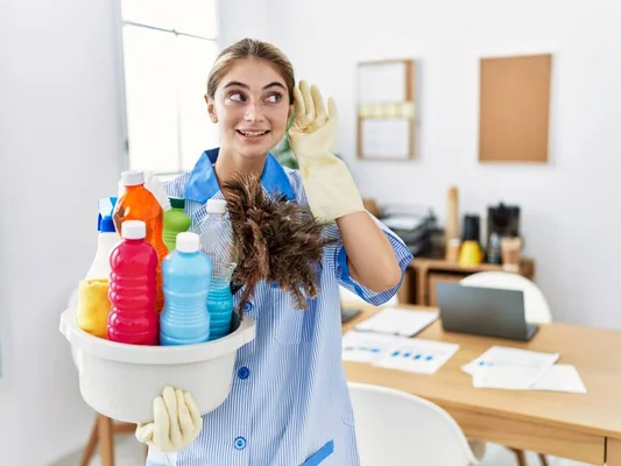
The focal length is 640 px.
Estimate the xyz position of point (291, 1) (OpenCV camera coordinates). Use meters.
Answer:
(-0.11, -1.34, 3.73)

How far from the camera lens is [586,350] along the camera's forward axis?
1881 mm

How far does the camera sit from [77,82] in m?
2.57

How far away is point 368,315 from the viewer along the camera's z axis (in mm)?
2304

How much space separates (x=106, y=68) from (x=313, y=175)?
202cm

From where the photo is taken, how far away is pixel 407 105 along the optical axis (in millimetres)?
3491

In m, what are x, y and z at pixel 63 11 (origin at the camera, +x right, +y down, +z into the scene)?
(-0.96, -0.86, 2.49)

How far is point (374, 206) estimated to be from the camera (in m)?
3.53

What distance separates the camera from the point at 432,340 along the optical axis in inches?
77.9

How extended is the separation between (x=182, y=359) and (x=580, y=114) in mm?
2816

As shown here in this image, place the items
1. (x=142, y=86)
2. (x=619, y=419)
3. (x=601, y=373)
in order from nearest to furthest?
(x=619, y=419) < (x=601, y=373) < (x=142, y=86)

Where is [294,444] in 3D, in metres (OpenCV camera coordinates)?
(-0.03, 0.34, 1.03)

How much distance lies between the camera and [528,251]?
329cm

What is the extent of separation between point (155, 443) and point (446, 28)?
117 inches

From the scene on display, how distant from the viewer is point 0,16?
2.25 m

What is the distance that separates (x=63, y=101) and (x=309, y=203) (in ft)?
6.16

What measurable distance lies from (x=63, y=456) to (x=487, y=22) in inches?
111

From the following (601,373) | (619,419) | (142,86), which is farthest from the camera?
(142,86)

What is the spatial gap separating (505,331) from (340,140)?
78.0 inches

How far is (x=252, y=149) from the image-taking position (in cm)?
100

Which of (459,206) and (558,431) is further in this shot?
(459,206)

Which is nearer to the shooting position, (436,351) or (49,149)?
(436,351)

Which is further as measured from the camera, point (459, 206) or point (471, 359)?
point (459, 206)
